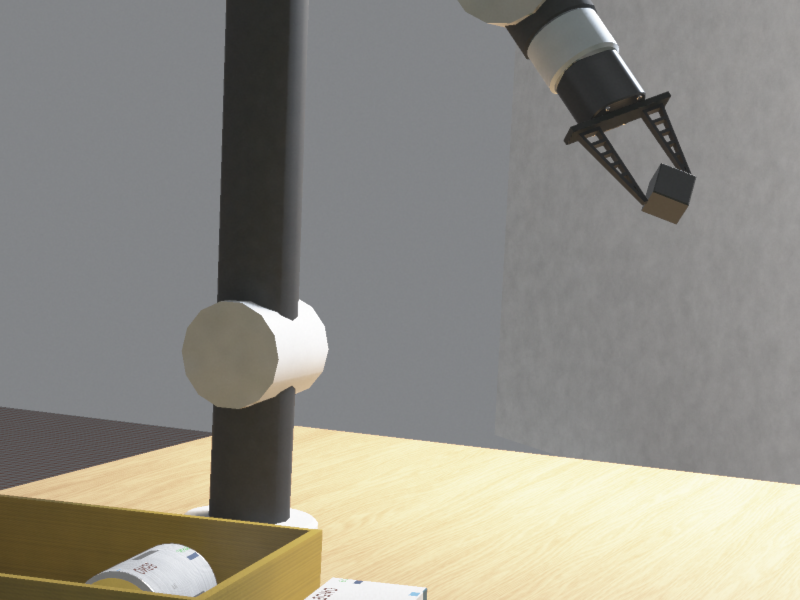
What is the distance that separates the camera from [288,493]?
173.2 cm

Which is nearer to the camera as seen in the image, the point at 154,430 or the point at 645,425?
the point at 645,425

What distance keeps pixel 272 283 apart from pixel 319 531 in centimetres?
28.0

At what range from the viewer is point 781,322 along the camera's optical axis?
520.2cm

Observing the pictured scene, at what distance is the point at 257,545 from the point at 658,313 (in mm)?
4322

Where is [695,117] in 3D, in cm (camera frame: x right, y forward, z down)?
(89.4, 557.1, -55.2)

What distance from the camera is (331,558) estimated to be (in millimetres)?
1740

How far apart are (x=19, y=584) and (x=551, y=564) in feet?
2.036

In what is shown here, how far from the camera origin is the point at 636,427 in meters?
5.844

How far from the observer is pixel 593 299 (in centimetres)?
607.0

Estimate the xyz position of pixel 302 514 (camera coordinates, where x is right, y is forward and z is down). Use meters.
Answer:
(-0.093, 1.765, 0.205)

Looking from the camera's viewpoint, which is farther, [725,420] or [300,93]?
[725,420]

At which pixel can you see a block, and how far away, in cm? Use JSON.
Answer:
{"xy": [669, 193], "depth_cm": 154.9}

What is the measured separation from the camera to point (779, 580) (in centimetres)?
174.0

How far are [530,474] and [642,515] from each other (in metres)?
0.246

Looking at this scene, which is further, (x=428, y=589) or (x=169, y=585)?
(x=428, y=589)

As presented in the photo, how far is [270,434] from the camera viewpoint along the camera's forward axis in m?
1.702

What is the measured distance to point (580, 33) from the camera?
1.590 metres
